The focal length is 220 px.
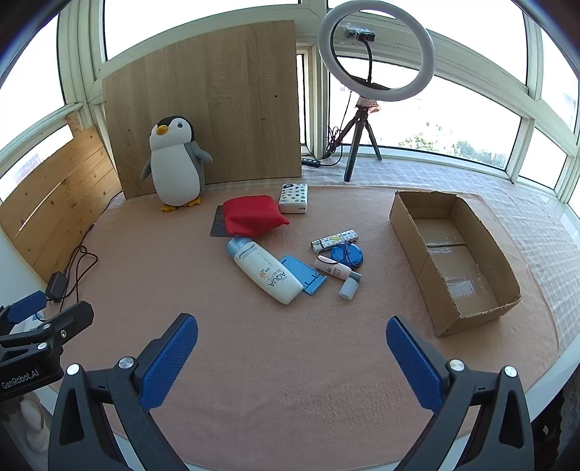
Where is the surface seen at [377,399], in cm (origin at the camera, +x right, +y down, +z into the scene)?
(10.1, 17.2, 20.9)

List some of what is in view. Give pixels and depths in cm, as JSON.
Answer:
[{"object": "red pouch", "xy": [252, 216], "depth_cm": 35.8}, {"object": "white sunscreen bottle", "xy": [266, 272], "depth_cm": 31.3}, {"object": "dark card", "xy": [218, 226], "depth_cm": 42.0}, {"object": "blue flat stand", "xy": [303, 280], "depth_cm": 32.8}, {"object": "blue round case", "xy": [348, 255], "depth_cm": 34.1}, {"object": "dotted tissue pack", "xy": [294, 198], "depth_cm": 42.1}]

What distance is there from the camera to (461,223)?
0.365 m

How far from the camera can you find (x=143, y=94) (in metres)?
0.367

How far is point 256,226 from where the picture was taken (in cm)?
36.2

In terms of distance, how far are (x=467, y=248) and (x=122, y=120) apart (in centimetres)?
88.4

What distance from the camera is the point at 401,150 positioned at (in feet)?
2.042

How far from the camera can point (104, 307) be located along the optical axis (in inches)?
11.91

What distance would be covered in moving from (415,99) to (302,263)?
63.2cm

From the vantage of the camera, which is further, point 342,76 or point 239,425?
point 342,76

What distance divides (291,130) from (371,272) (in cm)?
35.5

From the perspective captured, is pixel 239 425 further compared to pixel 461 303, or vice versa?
pixel 461 303

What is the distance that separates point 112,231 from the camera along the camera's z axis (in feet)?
1.469

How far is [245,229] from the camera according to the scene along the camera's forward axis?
1.172 ft

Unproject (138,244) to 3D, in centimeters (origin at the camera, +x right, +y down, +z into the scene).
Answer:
(-33.1, -1.8, 40.6)

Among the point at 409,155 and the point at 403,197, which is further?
the point at 409,155

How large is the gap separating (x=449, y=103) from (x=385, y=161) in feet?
1.142

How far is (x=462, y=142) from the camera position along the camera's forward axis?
57.0 cm
